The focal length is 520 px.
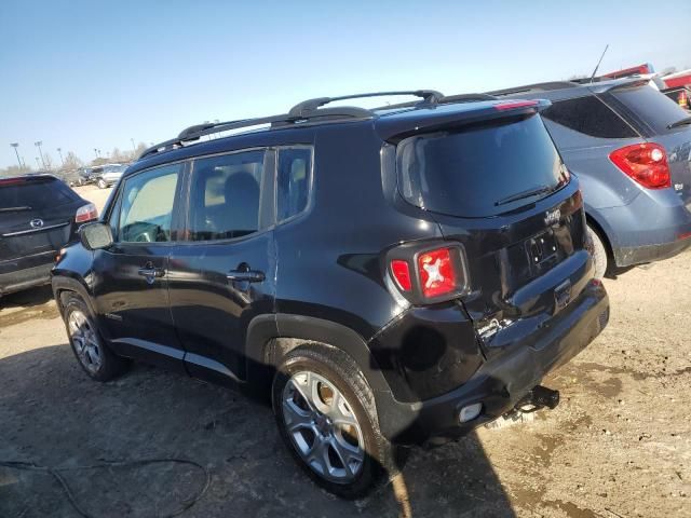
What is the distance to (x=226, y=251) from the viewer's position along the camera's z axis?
284 centimetres

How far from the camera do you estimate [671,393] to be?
3172 mm

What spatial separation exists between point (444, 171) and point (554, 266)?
84cm

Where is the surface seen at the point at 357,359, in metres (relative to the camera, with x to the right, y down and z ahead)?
(0.06, 0.45, 2.32)

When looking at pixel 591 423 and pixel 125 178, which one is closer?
pixel 591 423

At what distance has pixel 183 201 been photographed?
3215 millimetres

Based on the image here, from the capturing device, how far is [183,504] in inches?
109

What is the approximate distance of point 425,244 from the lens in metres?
2.14

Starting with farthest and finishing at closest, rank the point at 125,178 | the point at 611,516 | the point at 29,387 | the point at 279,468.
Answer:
the point at 29,387 → the point at 125,178 → the point at 279,468 → the point at 611,516

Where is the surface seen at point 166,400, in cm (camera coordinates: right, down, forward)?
(-137, 109, 395)

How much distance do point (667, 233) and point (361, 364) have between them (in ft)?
10.5

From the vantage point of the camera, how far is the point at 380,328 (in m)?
2.20

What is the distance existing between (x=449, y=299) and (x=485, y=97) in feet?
4.82

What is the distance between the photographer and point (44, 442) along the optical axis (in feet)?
11.7

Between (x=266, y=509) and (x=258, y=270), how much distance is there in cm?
122

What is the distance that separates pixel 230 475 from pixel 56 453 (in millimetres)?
1350

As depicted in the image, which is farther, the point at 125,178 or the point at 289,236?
the point at 125,178

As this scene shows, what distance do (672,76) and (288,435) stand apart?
13.1 m

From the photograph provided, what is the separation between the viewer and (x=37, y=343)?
18.4 feet

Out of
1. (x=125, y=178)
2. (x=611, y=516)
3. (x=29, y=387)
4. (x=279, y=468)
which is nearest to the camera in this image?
(x=611, y=516)

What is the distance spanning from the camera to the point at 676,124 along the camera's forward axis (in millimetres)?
4359

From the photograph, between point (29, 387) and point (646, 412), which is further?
point (29, 387)

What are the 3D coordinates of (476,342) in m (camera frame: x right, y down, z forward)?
(0.55, 0.35, 2.17)
